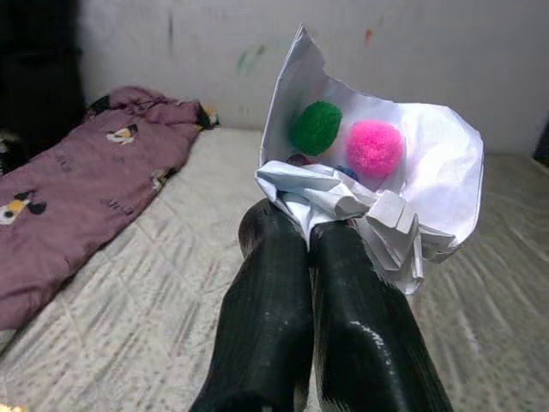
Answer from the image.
Q1. Give the depth of the fuzzy pink pompom at 375,148 relative to the camera. (Unit: inches) Reply in plain English.
A1. The camera sees the fuzzy pink pompom at 375,148 at a depth of 5.3 in.

Q2. Give me the range from the camera to the fuzzy green pompom at 316,128. (Unit: inches) Reply in plain English.
A2. From the lens, the fuzzy green pompom at 316,128 is about 5.0 in away.

Q3. Need depth of the spot at pixel 444,323 from the camera. (Unit: inches) Reply in plain English.
A3. From where the picture was taken, the spot at pixel 444,323 is about 24.1 in away.

Q4. Camera-to-spot at pixel 371,168 range? (Unit: inches) Reply in plain English.
A4. Along the camera's viewing axis, the spot at pixel 371,168 is 5.3 in out.

Q5. Is the spot at pixel 329,117 out past 2.4 in from the camera? Reply YES or NO.
A5. YES

